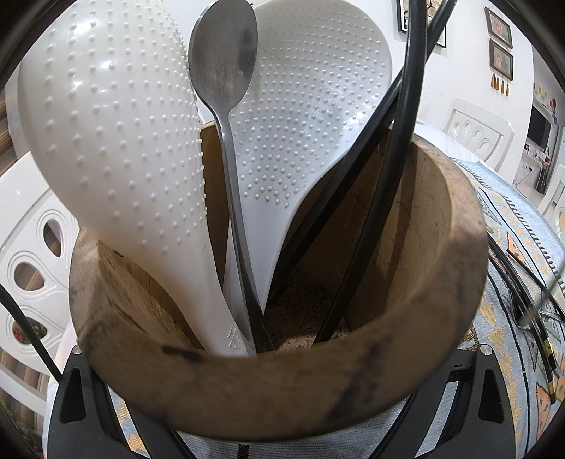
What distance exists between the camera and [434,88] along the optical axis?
64.6 centimetres

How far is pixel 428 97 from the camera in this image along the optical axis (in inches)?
27.06

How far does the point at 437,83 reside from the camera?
62.7cm

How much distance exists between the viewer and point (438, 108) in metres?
0.637

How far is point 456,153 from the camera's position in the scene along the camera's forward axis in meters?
0.392
